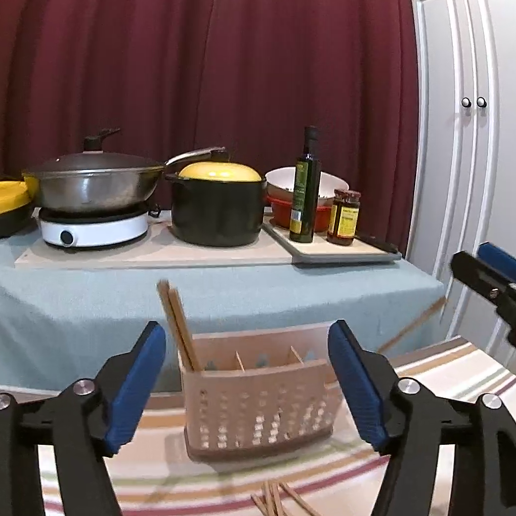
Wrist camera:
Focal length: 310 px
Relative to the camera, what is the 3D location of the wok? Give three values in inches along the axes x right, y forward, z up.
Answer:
(-10.9, 19.0, 4.8)
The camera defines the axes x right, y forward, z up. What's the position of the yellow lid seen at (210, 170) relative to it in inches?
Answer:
(-3.1, 24.3, 6.5)
